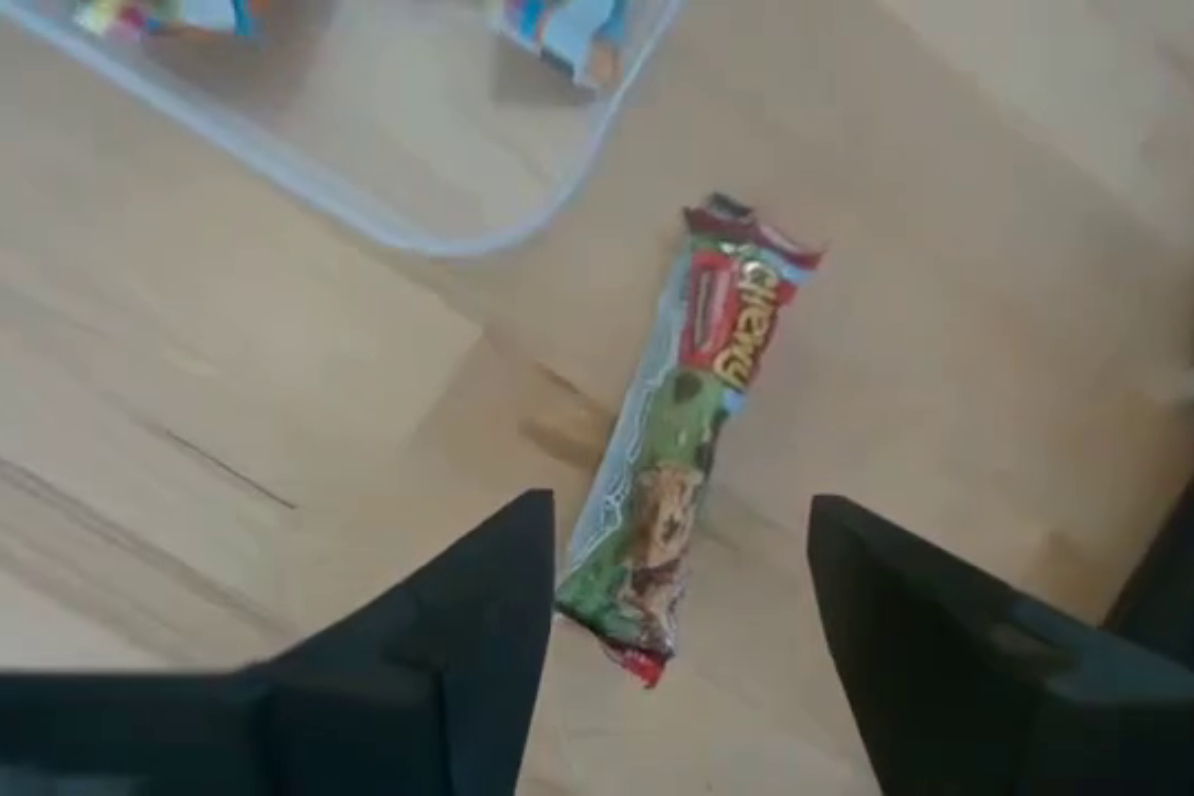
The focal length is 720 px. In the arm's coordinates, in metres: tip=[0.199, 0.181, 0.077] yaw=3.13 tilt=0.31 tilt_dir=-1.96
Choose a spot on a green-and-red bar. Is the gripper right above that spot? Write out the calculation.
Green-and-red bar: at (688, 452)
Spot straight below the gripper: (634, 456)
Offset right in the image ≈ 0.012 m
Offset up in the image ≈ 0.002 m
Image right, in the arm's axes = (cos(yaw), sin(yaw)) = (cos(3.13), sin(3.13)) = (-1.000, 0.012)
Image up, in the arm's axes = (-sin(yaw), cos(yaw)) = (-0.012, -1.000)
Move = offset right × image right + offset up × image up = 0.012 × (-1.000, 0.012) + 0.002 × (-0.012, -1.000) = (-0.012, -0.002) m
Goal = tip + move = (0.199, 0.181) + (-0.012, -0.002) = (0.187, 0.179) m
Length of the move = √((-0.012)² + (-0.002)²) = 0.012 m
Lined up (within 0.02 m)? 0.012 < 0.02, so yes
